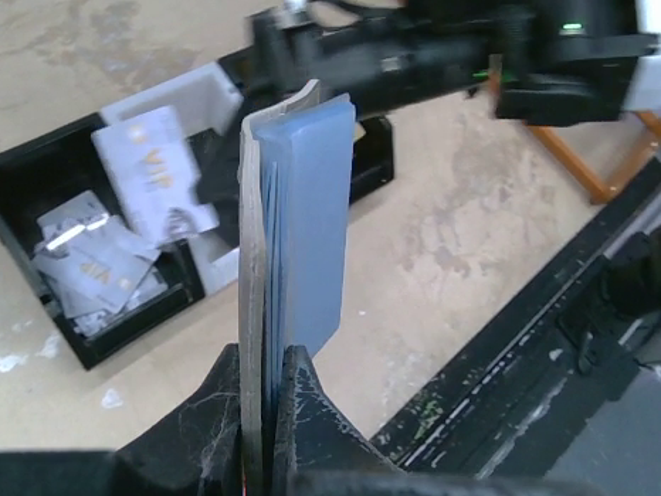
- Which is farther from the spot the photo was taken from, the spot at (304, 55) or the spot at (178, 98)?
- Of the spot at (304, 55) and the spot at (178, 98), the more distant from the viewpoint is the spot at (178, 98).
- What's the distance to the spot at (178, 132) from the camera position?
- The depth of the spot at (178, 132) is 366 mm.
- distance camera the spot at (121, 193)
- The spot at (121, 193) is at a depth of 357 mm.
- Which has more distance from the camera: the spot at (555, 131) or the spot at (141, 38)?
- Between the spot at (141, 38) and the spot at (555, 131), the object deeper in the scene is the spot at (555, 131).
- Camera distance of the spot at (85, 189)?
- The spot at (85, 189) has a depth from the camera of 502 mm.
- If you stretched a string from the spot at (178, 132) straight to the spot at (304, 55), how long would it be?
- The spot at (178, 132) and the spot at (304, 55) sit about 103 mm from each other.
